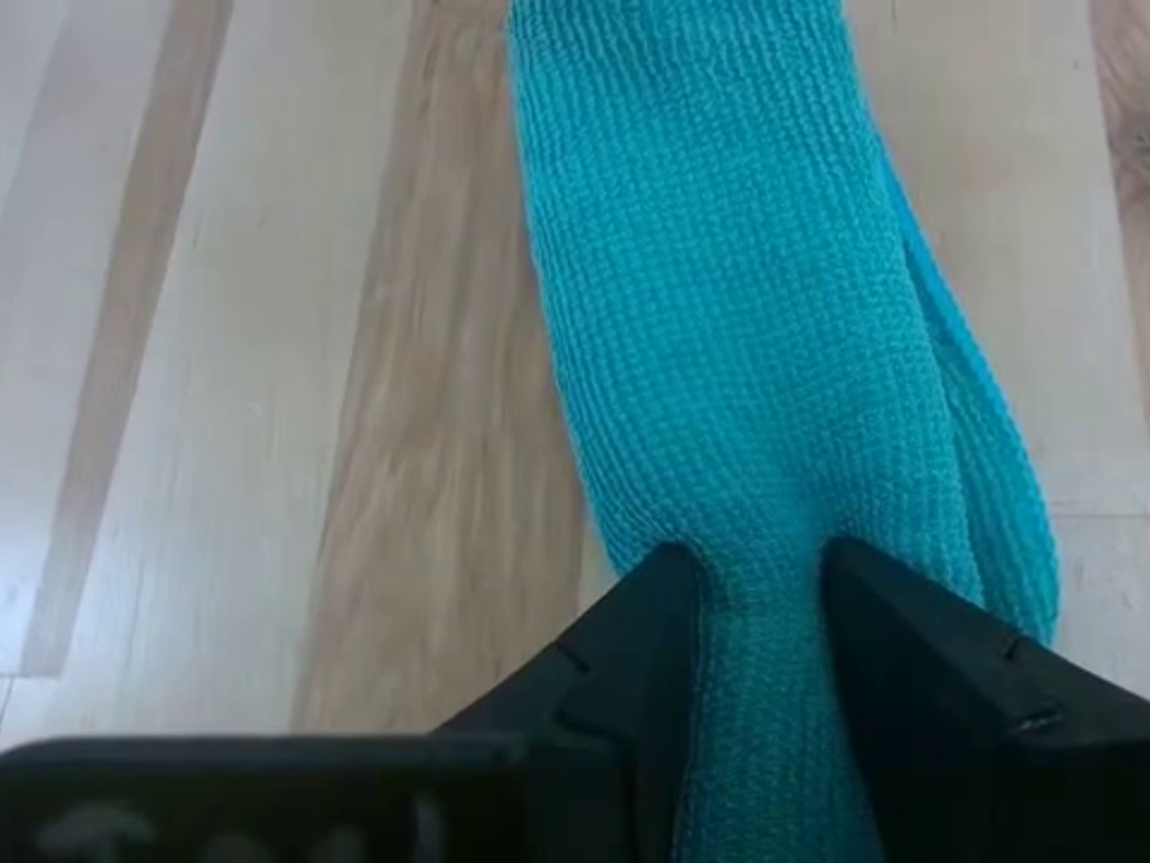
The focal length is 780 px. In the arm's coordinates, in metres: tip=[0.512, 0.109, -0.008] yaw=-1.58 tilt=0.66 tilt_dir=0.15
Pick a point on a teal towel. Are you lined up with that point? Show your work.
Teal towel: at (787, 415)
Spot straight below the gripper: (760, 567)
Gap right in the image ~ 0.004 m
Gap up in the image ~ 0.022 m
Image right, in the arm's axes = (cos(yaw), sin(yaw)) = (cos(-1.58), sin(-1.58)) = (-0.009, -1.000)
Image up, in the arm's axes = (-sin(yaw), cos(yaw)) = (1.000, -0.009)
Move = gap right * image right + gap up * image up = 0.004 * (-0.009, -1.000) + 0.022 * (1.000, -0.009) = (0.022, -0.004) m
Target = tip + move = (0.512, 0.109) + (0.022, -0.004) = (0.534, 0.105) m
Distance to move = sqrt(0.022**2 + (-0.004)**2) = 0.022 m
Lined up (within 0.02 m)? 0.022 >= 0.02, so no
